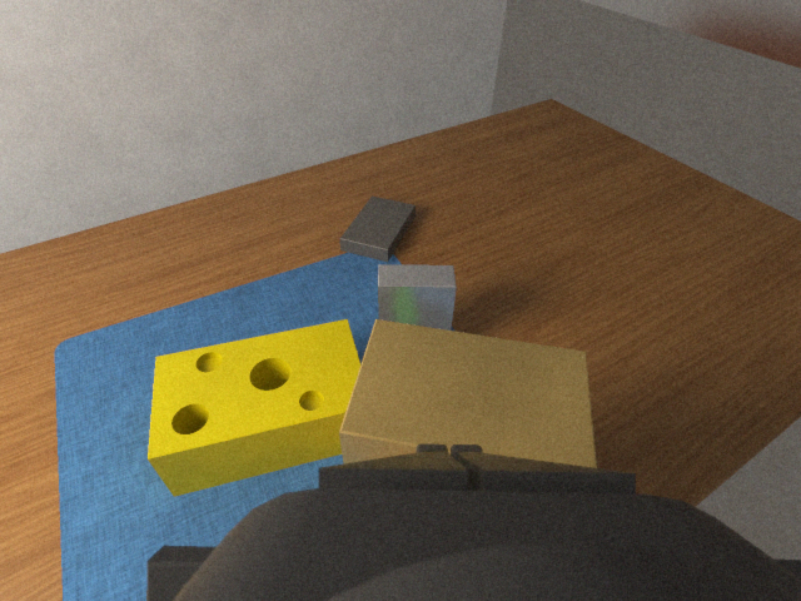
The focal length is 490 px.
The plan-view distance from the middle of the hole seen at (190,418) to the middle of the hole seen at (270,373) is 60 millimetres.
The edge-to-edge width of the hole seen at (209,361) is 19 millimetres.
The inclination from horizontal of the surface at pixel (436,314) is 90°.
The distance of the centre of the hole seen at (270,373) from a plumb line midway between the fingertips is 181 millimetres.
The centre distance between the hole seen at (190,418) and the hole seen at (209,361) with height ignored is 48 millimetres.
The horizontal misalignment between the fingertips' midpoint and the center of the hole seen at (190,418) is 187 millimetres.
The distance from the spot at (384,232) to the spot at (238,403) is 267 millimetres.
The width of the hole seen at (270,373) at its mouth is 29 millimetres.
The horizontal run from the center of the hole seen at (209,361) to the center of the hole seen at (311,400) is 86 millimetres.
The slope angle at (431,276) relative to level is 0°.
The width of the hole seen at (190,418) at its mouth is 24 millimetres.
